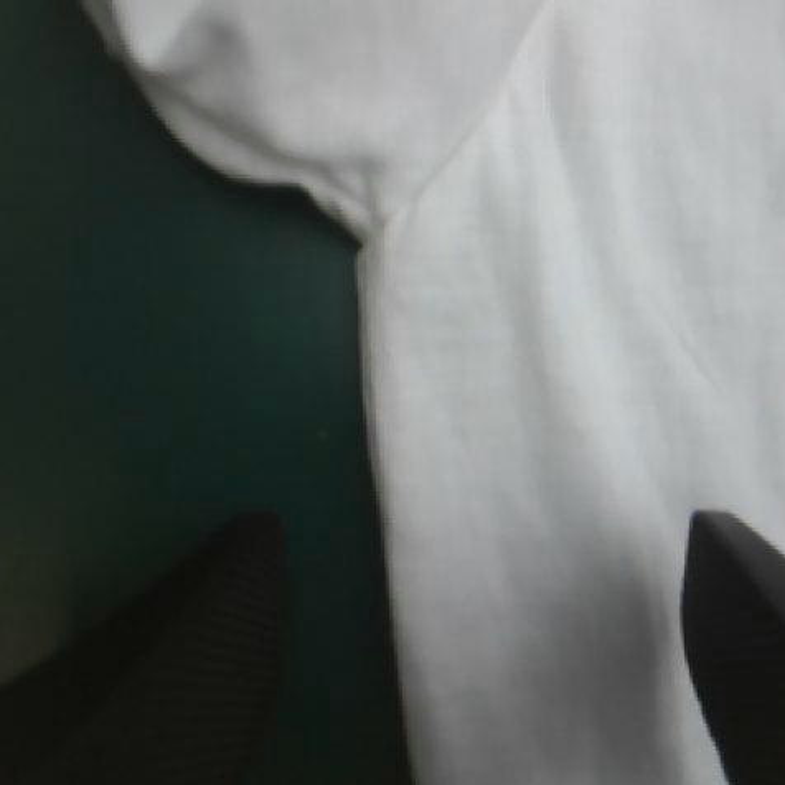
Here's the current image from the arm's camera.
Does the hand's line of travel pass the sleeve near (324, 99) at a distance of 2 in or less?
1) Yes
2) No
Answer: 2
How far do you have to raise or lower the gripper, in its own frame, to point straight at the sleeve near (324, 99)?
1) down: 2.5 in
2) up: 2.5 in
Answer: 2
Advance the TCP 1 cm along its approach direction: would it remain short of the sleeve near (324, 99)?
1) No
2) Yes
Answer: 2
